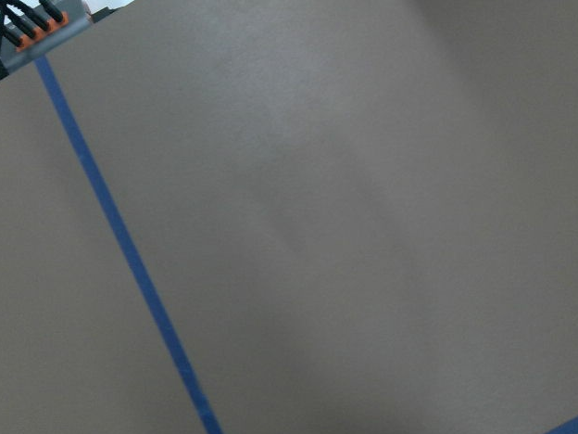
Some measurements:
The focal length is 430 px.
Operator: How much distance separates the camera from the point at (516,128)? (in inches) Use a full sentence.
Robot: From the viewpoint of this photo, the point at (516,128) is 11.3in away.
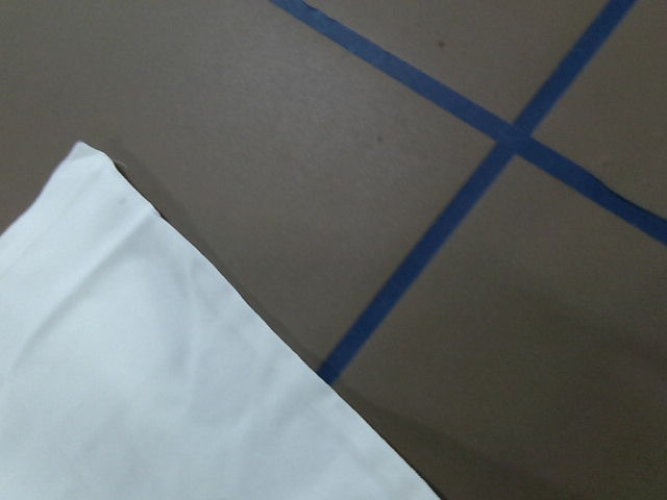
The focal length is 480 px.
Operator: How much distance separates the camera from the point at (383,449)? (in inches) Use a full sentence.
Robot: From the viewpoint of this photo, the point at (383,449) is 8.1in away.
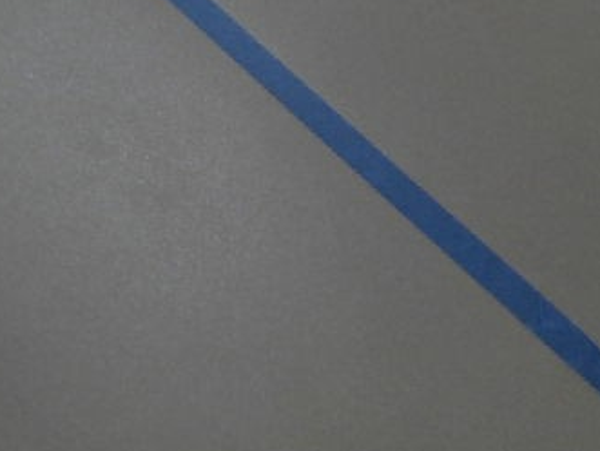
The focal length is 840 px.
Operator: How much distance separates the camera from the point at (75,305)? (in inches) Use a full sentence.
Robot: From the viewpoint of this photo, the point at (75,305) is 9.4in away.
